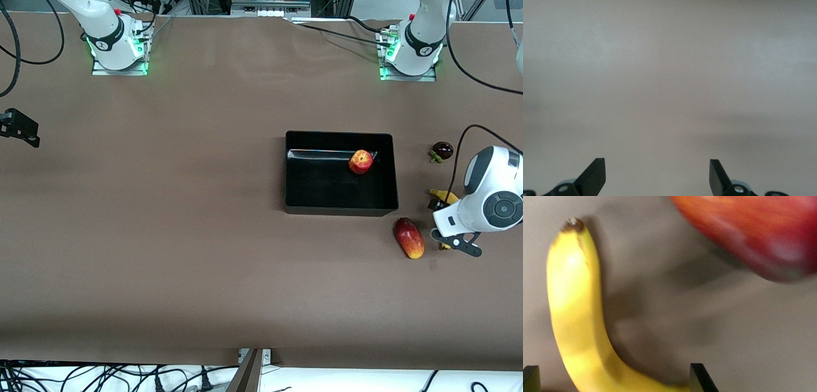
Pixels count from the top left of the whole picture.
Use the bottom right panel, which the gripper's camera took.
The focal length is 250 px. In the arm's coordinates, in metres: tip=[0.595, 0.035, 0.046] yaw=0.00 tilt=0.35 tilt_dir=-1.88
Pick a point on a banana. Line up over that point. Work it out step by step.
Banana: at (584, 330)
Where the gripper would land: (626, 322)
Error right in the picture ≈ -0.025 m
Error up in the picture ≈ 0.016 m (measured parallel to the ground, though from here the point appears below the landing spot)
Picture right, in the arm's axes = (cos(yaw), sin(yaw)) = (cos(0.00), sin(0.00)) = (1.000, 0.000)
Picture up, in the arm's axes = (-sin(yaw), cos(yaw)) = (0.000, 1.000)
Move = error right × picture right + error up × picture up = -0.025 × (1.000, 0.000) + 0.016 × (0.000, 1.000) = (-0.025, 0.016) m
New position = tip + move = (0.595, 0.035) + (-0.025, 0.016) = (0.570, 0.051) m
Length of the move = √((-0.025)² + 0.016²) = 0.030 m
Lined up before the move (within 0.02 m)? 0.030 ≥ 0.02, so no
